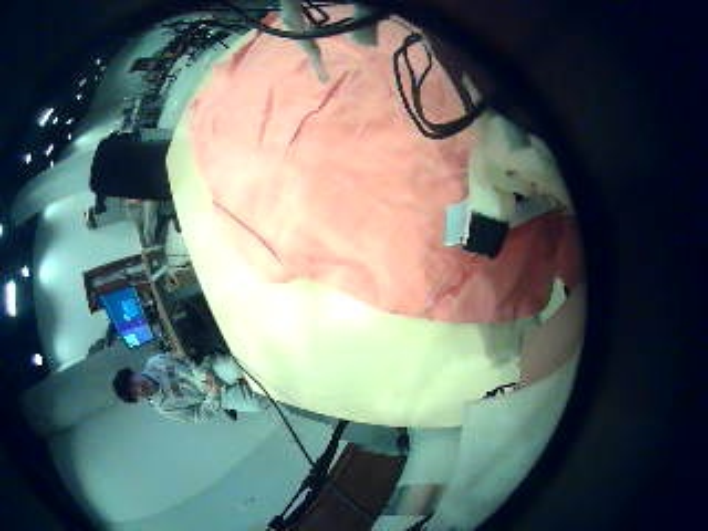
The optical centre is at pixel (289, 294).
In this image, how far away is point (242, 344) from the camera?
1.127 feet

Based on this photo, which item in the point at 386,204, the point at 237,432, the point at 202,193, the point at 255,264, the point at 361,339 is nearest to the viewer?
the point at 386,204

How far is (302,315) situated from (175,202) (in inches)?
17.89

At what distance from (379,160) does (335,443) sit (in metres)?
0.37

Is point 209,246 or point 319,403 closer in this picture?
point 319,403

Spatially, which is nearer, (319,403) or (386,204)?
(386,204)

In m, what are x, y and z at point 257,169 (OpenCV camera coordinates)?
(-0.037, -0.148, 0.164)

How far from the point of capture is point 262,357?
1.005 feet

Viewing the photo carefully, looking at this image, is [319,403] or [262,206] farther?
[319,403]

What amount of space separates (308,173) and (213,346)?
2.16 m

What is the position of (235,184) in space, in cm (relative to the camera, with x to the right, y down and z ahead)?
(-7.4, -15.2, 19.6)

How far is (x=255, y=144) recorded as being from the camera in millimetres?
151

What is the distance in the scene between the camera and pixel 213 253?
29.3 cm

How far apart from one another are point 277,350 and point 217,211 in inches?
9.90

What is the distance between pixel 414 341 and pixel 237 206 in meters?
0.26

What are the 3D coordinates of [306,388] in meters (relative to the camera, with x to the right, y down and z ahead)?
(0.028, 0.157, 0.252)

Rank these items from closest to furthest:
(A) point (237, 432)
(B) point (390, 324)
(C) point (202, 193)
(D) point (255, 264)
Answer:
(B) point (390, 324)
(D) point (255, 264)
(C) point (202, 193)
(A) point (237, 432)

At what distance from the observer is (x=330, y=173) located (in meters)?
0.12

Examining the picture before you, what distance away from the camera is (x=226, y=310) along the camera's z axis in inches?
13.19

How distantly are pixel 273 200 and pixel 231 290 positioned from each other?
0.600 ft

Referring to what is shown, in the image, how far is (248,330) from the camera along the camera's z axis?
30.3cm

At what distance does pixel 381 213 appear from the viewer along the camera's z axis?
0.340 ft

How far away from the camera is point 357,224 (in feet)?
0.39
